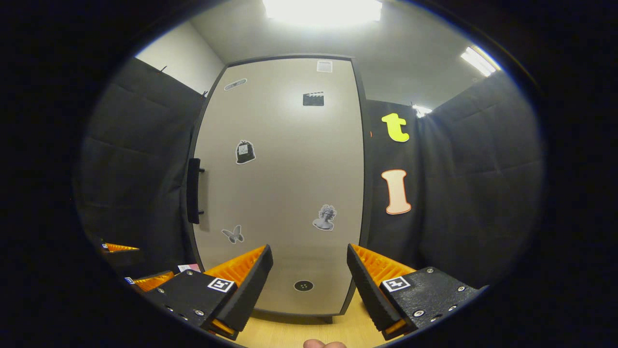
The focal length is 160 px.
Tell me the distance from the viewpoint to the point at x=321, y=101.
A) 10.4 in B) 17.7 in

A

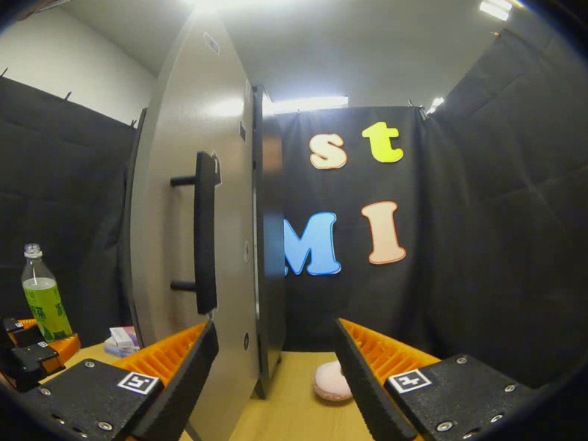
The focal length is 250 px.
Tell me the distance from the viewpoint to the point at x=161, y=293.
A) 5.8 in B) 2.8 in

A

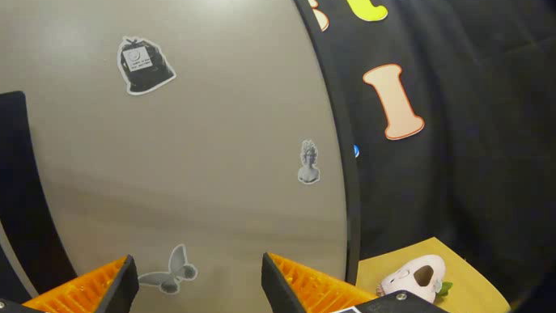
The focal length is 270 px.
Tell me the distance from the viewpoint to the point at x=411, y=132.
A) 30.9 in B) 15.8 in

A

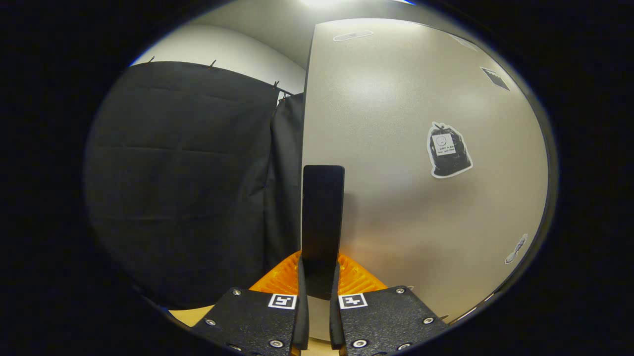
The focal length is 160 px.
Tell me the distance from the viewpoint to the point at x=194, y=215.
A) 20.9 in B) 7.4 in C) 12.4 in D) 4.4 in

A

